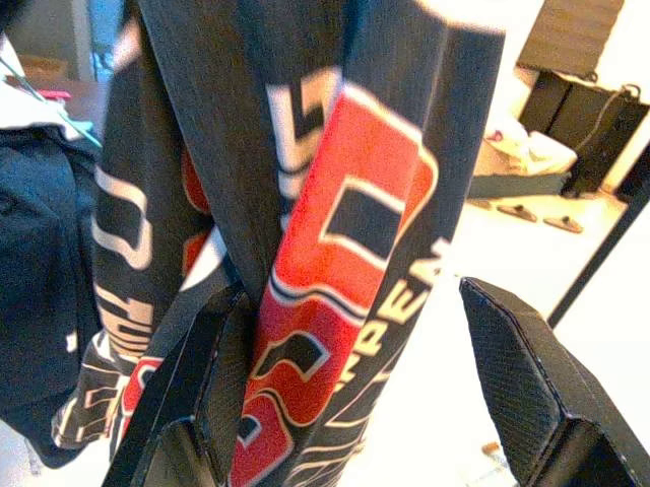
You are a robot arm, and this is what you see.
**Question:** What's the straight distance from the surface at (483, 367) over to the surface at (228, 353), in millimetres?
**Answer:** 57

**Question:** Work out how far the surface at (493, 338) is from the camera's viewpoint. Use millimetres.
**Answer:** 91

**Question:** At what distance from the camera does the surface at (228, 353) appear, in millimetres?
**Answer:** 82

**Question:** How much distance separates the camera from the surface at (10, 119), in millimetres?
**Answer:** 435

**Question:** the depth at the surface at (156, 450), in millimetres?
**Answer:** 62

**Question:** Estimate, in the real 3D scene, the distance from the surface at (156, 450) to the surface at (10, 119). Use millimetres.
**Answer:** 508

